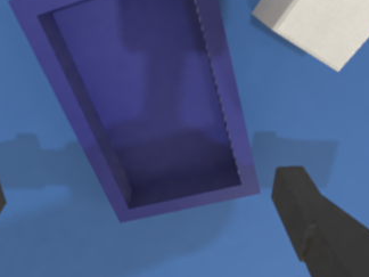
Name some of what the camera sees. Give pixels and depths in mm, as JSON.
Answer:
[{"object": "tray", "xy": [146, 79], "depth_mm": 119}]

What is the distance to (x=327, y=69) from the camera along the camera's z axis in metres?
0.123

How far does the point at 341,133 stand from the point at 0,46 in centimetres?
14.3

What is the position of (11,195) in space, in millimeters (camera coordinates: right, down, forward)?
(-85, 28, 152)

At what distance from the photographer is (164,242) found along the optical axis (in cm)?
17.1

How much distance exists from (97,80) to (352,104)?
0.103m

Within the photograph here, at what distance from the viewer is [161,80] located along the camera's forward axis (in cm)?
11.9

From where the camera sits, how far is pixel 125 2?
0.340 feet

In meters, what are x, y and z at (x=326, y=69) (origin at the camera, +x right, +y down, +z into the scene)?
(0.054, -0.027, 0.123)

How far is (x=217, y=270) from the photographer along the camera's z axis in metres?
0.184

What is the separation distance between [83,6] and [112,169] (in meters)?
0.064

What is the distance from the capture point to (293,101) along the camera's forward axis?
5.10 inches

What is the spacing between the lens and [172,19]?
107 millimetres

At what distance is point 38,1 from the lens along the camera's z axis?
0.297 feet
